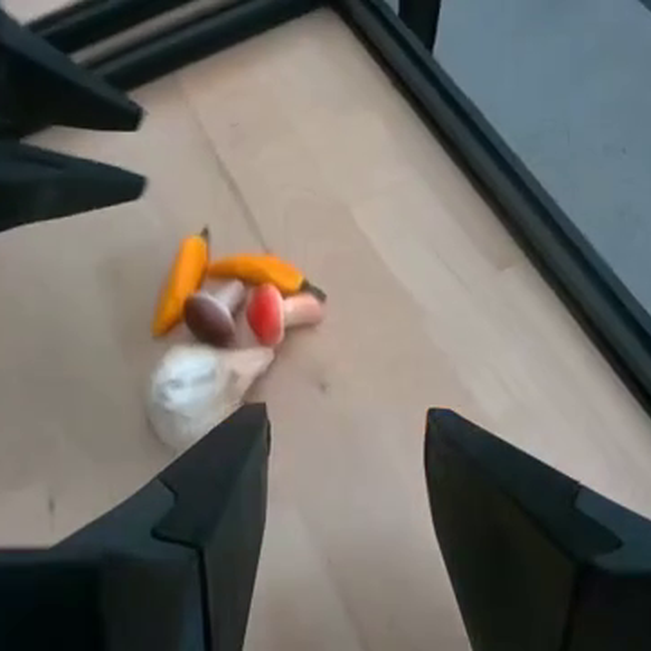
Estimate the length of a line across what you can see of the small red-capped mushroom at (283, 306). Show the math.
Physical span: about 3.3 cm
Endpoints: (251, 324), (309, 293)
Apparent span = sqrt((309 - 251)^2 + (324 - 293)^2) = 66 px
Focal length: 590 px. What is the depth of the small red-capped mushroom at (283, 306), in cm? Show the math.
Distance from the camera = focal length * physical span / apparent span = 590 * 3.3 / 66 = 29.5 cm
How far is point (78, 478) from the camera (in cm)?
27.7
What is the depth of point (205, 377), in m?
0.246
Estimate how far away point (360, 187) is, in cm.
32.4
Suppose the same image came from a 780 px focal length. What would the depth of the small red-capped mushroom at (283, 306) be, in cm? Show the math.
Distance from the camera = focal length * physical span / apparent span = 780 * 3.3 / 66 = 39.0 cm
